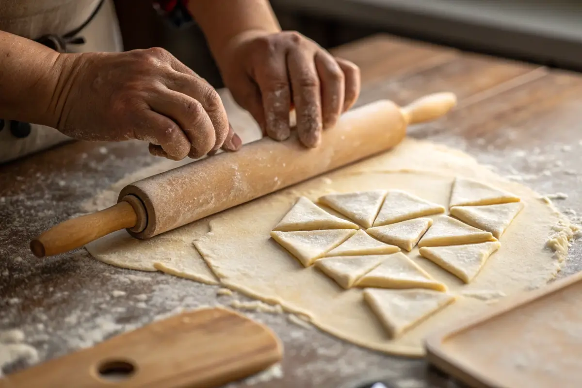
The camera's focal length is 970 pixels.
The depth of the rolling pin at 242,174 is 0.816 metres.
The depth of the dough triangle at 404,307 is 0.682 metres.
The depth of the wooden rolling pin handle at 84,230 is 0.732 metres.
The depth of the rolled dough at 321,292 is 0.709 metres.
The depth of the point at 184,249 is 0.767 metres.
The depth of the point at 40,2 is 0.831 metres.
